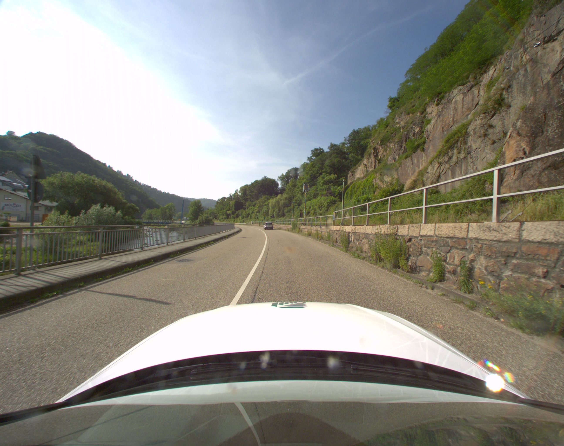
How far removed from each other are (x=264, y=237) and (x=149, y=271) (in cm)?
1454

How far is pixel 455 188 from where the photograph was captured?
17.5 m

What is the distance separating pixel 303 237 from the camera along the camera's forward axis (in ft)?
66.6

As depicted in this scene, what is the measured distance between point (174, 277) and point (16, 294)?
2.85m

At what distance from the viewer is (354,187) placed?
5126 centimetres

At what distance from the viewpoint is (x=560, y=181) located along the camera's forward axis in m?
10.7

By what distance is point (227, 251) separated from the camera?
11.8 meters

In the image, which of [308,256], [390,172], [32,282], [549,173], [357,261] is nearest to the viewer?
[32,282]

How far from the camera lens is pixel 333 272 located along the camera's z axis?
6367mm

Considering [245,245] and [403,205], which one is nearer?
[245,245]

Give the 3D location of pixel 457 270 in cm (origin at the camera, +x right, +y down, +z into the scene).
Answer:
(361, 101, 445)

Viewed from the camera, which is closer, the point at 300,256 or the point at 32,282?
the point at 32,282

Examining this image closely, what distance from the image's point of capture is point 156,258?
8.84m

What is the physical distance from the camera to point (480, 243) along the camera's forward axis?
4.05 m

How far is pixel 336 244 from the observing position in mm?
13594

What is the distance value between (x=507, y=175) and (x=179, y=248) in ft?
64.7

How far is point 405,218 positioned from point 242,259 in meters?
16.2

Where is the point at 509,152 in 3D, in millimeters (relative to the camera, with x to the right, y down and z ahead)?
(13678, -4177, 12929)

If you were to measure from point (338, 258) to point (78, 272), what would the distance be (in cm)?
854

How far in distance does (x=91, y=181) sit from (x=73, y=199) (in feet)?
19.7

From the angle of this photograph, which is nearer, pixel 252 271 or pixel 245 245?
pixel 252 271

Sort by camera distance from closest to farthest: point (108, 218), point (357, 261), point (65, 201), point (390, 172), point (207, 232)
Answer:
point (357, 261) < point (207, 232) < point (390, 172) < point (108, 218) < point (65, 201)

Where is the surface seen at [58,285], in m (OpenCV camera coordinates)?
(-5.31, 1.46, 4.92)
